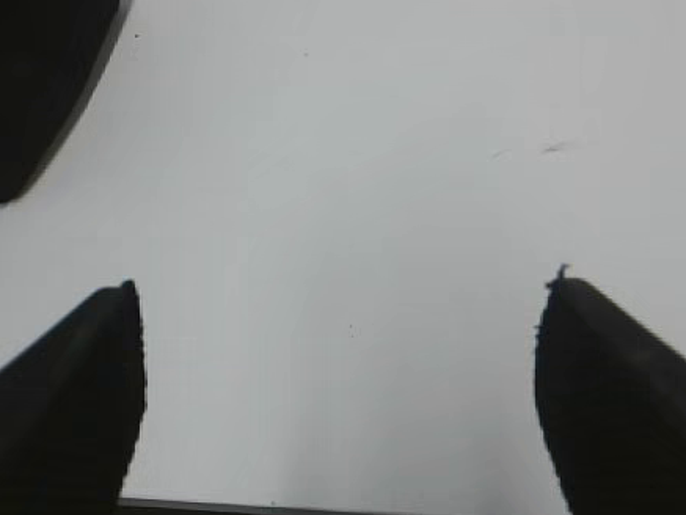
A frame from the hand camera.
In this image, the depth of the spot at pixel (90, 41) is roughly 0.403 m.
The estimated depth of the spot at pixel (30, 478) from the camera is 0.083 m.
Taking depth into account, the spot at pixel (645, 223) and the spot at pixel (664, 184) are 0.026 m apart.
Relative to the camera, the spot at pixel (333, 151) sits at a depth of 0.385 m.
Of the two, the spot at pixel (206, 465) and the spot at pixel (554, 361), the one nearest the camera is the spot at pixel (554, 361).
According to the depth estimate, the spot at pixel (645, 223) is 0.361 m from the camera.
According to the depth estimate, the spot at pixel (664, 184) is 0.372 m from the camera.
